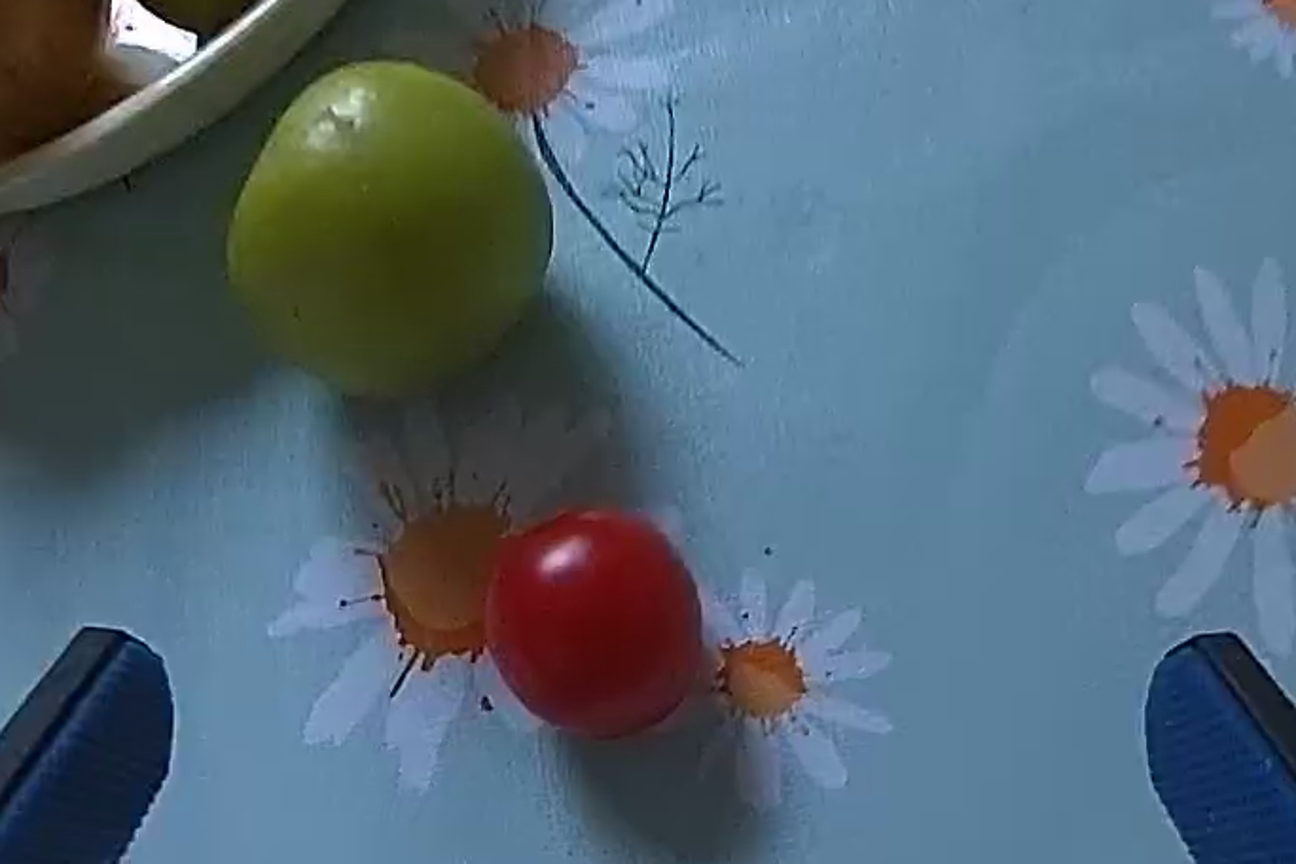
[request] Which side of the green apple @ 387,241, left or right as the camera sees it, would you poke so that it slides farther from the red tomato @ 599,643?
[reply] right
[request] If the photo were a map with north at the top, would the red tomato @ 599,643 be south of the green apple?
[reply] yes
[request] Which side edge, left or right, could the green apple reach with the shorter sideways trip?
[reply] left
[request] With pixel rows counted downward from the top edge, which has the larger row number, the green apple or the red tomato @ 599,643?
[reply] the red tomato
